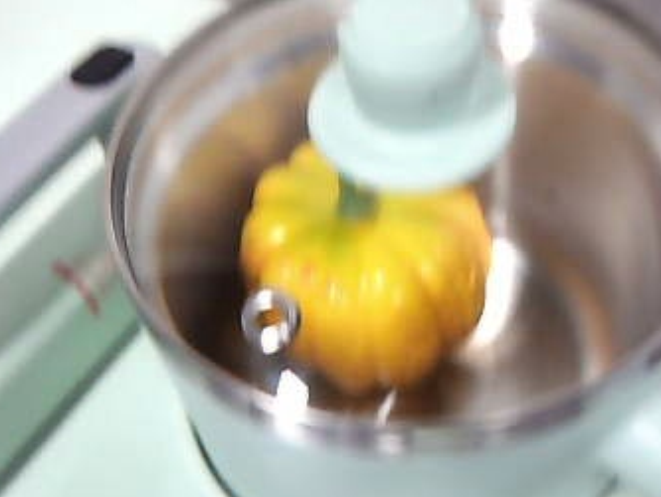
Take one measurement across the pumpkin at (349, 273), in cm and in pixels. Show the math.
Physical span ≈ 7.6 cm
Edges: (242, 244), (480, 310)
Span in the image = sqrt((480 - 242)^2 + (310 - 244)^2) = 247 px
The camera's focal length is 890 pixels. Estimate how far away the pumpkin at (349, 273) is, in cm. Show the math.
Depth = focal length * physical span / span in the image = 890 * 7.6 / 247 = 27.4 cm
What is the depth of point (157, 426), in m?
0.296
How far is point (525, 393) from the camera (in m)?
0.294
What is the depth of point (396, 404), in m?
0.296
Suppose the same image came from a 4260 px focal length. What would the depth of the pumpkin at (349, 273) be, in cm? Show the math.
Depth = focal length * physical span / span in the image = 4260 * 7.6 / 247 = 131.1 cm
